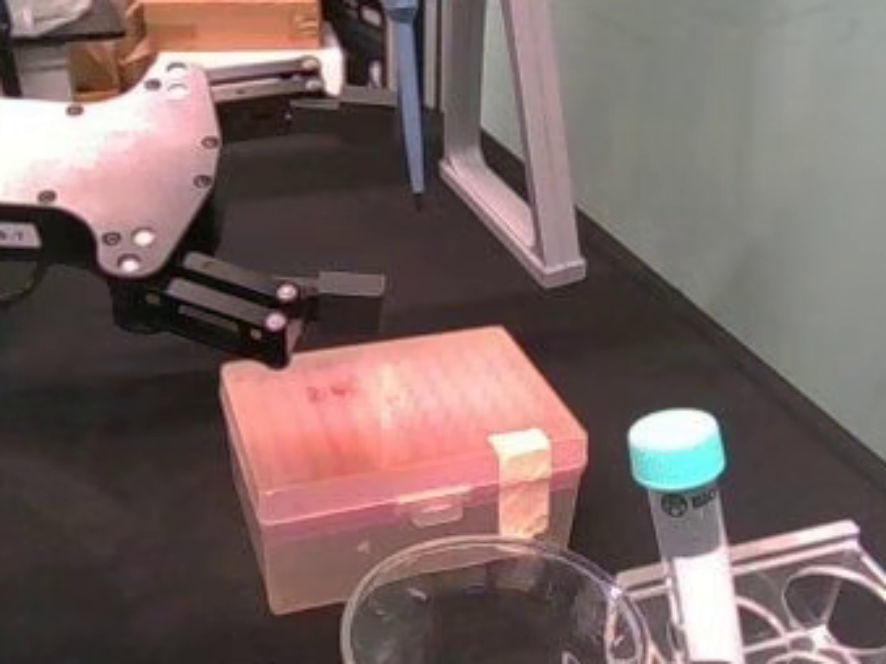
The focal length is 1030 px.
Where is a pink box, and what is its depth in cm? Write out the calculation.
Position in the image: (380, 448)
Endpoints: (241, 491), (582, 426)
Size in the image = sqrt((582 - 241)**2 + (491 - 426)**2) = 347 px
True size ~ 11.9 cm
Depth = focal length * true size / size in the image = 1030 * 11.9 / 347 = 35.3 cm
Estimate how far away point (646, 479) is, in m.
0.24
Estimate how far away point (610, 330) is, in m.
0.52
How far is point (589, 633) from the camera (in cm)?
16.5
